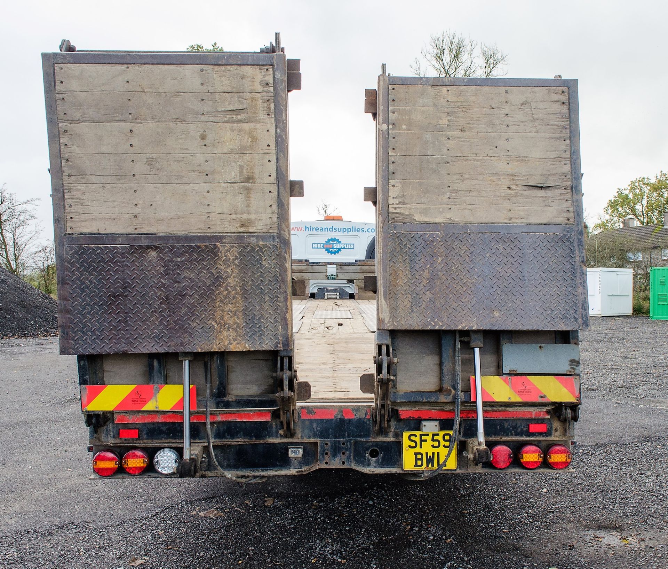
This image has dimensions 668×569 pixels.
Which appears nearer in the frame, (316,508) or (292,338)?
(292,338)

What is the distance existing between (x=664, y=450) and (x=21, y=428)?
7626mm

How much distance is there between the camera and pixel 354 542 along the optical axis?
307 cm

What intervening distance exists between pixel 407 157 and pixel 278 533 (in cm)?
272

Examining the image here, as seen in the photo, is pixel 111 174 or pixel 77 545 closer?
pixel 111 174

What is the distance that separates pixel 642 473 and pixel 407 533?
8.36 ft

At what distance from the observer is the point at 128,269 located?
102 inches

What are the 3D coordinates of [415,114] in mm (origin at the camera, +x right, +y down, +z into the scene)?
(489, -1016, 2682)

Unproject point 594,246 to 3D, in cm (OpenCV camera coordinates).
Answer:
(1499, -219, 2584)

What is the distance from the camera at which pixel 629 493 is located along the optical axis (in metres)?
3.77

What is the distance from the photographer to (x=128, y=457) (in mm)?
2752

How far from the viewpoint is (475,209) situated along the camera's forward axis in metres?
2.70

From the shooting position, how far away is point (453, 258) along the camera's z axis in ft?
8.79

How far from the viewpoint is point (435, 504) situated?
3619 mm

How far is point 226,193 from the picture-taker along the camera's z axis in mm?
2639

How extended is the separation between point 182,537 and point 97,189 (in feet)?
7.98

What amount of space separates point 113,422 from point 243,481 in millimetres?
895

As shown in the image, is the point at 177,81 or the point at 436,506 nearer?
the point at 177,81

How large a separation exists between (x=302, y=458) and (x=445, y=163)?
2012mm

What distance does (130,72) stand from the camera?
8.48ft

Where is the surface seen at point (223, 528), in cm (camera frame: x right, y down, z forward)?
(-81, 178, 329)
